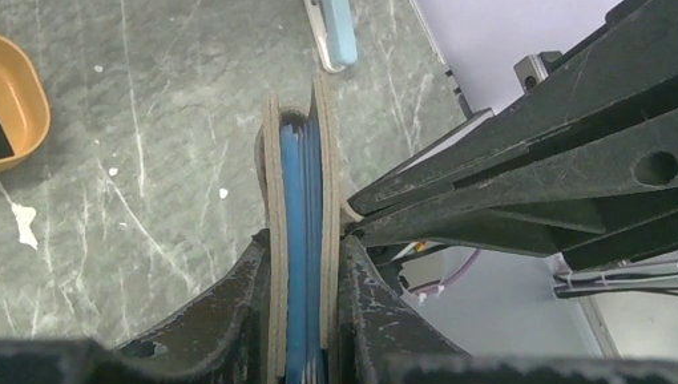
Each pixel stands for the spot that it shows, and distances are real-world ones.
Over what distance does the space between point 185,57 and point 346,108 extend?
0.685 feet

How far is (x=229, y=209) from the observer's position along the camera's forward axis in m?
0.564

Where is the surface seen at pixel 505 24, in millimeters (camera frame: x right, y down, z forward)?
(241, -242, 818)

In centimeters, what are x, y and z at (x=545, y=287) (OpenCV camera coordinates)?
(31.6, 14.6, 87.9)

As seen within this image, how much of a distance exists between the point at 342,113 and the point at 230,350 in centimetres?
62.5

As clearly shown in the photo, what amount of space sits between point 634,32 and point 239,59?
1.694 feet

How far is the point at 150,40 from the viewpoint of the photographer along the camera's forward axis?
1.796 feet

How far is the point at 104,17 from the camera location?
523 millimetres

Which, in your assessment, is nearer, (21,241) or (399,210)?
(399,210)

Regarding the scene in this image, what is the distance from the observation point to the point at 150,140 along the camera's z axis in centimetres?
52.6

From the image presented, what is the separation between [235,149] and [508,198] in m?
0.463

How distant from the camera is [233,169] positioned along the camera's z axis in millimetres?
576

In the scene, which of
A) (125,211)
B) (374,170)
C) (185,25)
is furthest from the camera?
(374,170)

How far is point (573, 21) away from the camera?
756 millimetres

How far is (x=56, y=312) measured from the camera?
0.447 meters

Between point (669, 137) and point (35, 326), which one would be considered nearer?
point (669, 137)

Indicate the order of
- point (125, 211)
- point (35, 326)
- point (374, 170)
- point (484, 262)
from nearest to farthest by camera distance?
point (35, 326) → point (125, 211) → point (374, 170) → point (484, 262)

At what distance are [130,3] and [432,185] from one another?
1.587 ft

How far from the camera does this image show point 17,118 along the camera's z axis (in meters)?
0.451

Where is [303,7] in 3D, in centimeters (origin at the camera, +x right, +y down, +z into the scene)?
(-4.3, -22.4, 68.8)

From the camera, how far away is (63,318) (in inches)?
17.67

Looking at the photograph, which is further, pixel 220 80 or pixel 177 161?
pixel 220 80

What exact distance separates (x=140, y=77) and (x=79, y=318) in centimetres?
22.1
